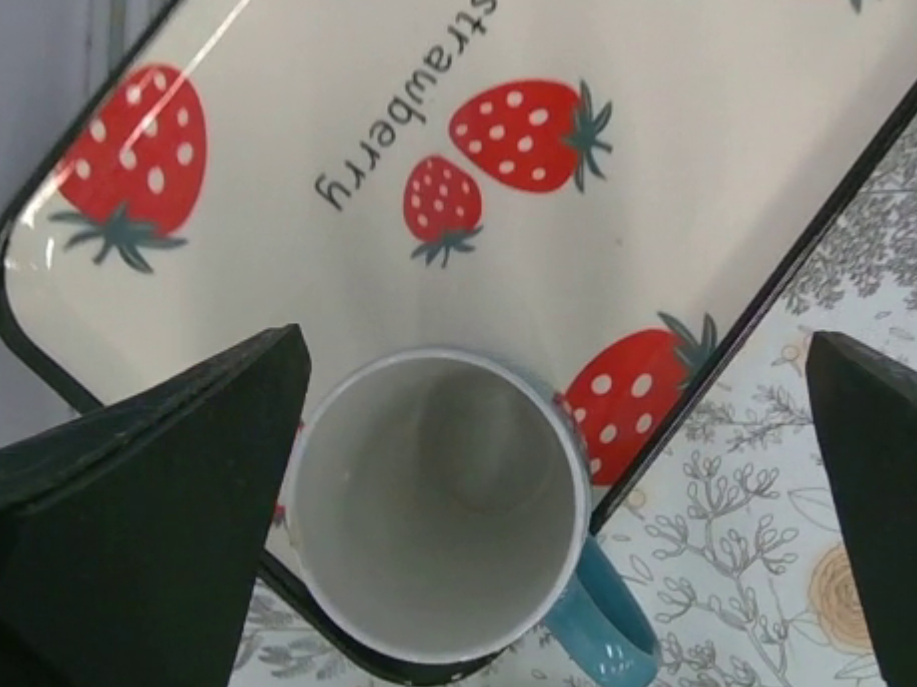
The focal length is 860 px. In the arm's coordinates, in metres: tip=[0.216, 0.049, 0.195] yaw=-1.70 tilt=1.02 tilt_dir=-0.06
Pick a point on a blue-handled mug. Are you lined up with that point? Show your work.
Blue-handled mug: pixel (440, 482)
Going straight down, the gripper lands at: (613, 361)
Gap right in the picture ≈ -0.064 m
Gap up in the picture ≈ -0.045 m
Picture right, in the arm's axes = (cos(yaw), sin(yaw)) = (cos(-1.70), sin(-1.70)) = (-0.129, -0.992)
Picture up, in the arm's axes = (-sin(yaw), cos(yaw)) = (0.992, -0.129)
Move = gap right * picture right + gap up * picture up = -0.064 * (-0.129, -0.992) + (-0.045) * (0.992, -0.129) = (-0.036, 0.069) m
New position = tip + move = (0.216, 0.049) + (-0.036, 0.069) = (0.180, 0.118) m
Distance to move = sqrt((-0.036)^2 + 0.069^2) = 0.078 m
Lined up (within 0.02 m)? 0.078 >= 0.02, so no
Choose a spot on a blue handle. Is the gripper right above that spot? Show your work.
Blue handle: pixel (600, 628)
Going straight down, the gripper lands at: (613, 361)
Gap right in the picture ≈ 0.001 m
Gap up in the picture ≈ -0.073 m
Picture right, in the arm's axes = (cos(yaw), sin(yaw)) = (cos(-1.70), sin(-1.70)) = (-0.129, -0.992)
Picture up, in the arm's axes = (-sin(yaw), cos(yaw)) = (0.992, -0.129)
Move = gap right * picture right + gap up * picture up = 0.001 * (-0.129, -0.992) + (-0.073) * (0.992, -0.129) = (-0.073, 0.008) m
New position = tip + move = (0.216, 0.049) + (-0.073, 0.008) = (0.143, 0.057) m
Distance to move = sqrt((-0.073)^2 + 0.008^2) = 0.073 m
Lined up (within 0.02 m)? 0.073 >= 0.02, so no
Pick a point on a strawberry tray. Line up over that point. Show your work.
Strawberry tray: pixel (570, 14)
Going straight down, the gripper lands at: (613, 361)
Gap right in the picture ≈ -0.017 m
Gap up in the picture ≈ 0.138 m
Picture right, in the arm's axes = (cos(yaw), sin(yaw)) = (cos(-1.70), sin(-1.70)) = (-0.129, -0.992)
Picture up, in the arm's axes = (-sin(yaw), cos(yaw)) = (0.992, -0.129)
Move = gap right * picture right + gap up * picture up = -0.017 * (-0.129, -0.992) + 0.138 * (0.992, -0.129) = (0.139, -0.001) m
New position = tip + move = (0.216, 0.049) + (0.139, -0.001) = (0.355, 0.048) m
Distance to move = sqrt(0.139^2 + (-0.001)^2) = 0.139 m
Lined up before moving (within 0.02 m)? 0.139 >= 0.02, so no
